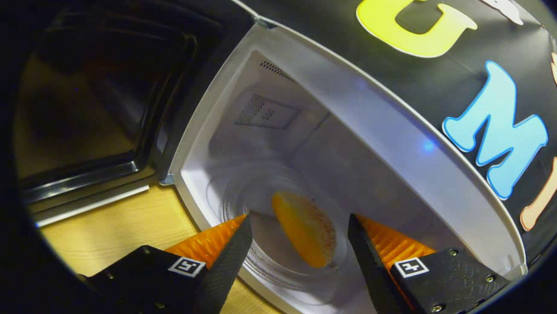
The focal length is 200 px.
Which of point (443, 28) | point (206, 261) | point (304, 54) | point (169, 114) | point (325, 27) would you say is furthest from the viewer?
point (325, 27)

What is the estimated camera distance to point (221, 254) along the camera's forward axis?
95 mm

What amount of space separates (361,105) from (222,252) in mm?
120

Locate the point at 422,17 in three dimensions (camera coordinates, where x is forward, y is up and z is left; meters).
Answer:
(0.298, 0.440, -0.398)

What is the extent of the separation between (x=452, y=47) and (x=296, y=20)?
0.485 m

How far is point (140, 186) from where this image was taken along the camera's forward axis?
0.610 feet

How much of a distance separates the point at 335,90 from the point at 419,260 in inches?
4.47

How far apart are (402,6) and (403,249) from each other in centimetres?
65.0

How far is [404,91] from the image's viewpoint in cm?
38.3

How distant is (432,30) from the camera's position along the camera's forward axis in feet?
0.930

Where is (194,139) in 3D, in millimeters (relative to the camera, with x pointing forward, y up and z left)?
(189, 19, 88)

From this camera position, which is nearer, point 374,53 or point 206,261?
point 206,261

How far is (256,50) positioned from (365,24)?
46.8 cm

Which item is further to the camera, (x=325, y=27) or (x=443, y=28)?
(x=325, y=27)

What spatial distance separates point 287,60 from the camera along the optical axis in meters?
0.117

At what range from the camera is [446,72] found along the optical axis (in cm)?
31.0

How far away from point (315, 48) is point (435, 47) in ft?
1.521

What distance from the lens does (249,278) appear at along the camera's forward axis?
17.1 cm

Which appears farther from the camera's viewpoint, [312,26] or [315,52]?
[312,26]

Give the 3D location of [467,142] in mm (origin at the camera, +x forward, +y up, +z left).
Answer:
(309, 26, -458)

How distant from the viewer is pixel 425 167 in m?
0.075

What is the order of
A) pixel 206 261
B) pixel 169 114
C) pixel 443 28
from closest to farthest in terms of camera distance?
pixel 206 261, pixel 169 114, pixel 443 28

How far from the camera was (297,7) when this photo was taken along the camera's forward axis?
46.1 cm
